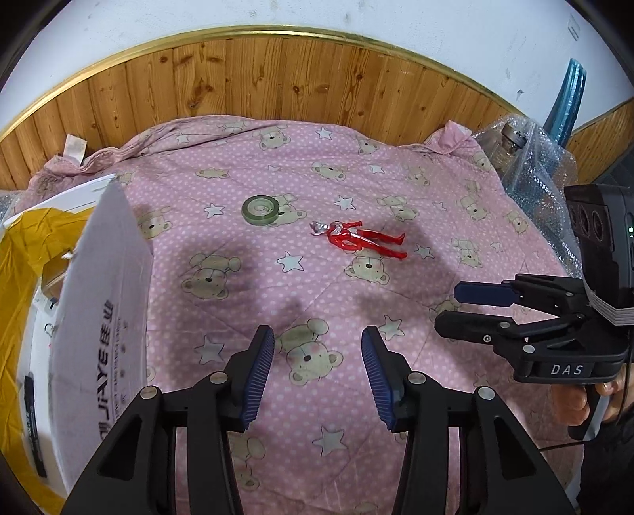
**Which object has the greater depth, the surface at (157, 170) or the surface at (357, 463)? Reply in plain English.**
Of the surface at (157, 170) and the surface at (357, 463), the more remote from the camera is the surface at (157, 170).

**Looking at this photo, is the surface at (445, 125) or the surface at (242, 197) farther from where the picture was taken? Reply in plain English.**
In terms of distance to the camera, between the surface at (445, 125) and the surface at (242, 197) the larger belongs to the surface at (445, 125).

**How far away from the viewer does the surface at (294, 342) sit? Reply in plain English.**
The surface at (294, 342) has a depth from the camera of 0.217 meters.

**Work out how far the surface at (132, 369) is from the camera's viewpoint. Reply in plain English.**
Seen from the camera, the surface at (132, 369) lies at a depth of 0.145 meters.

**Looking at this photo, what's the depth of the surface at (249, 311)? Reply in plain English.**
From the viewpoint of this photo, the surface at (249, 311) is 0.228 meters away.

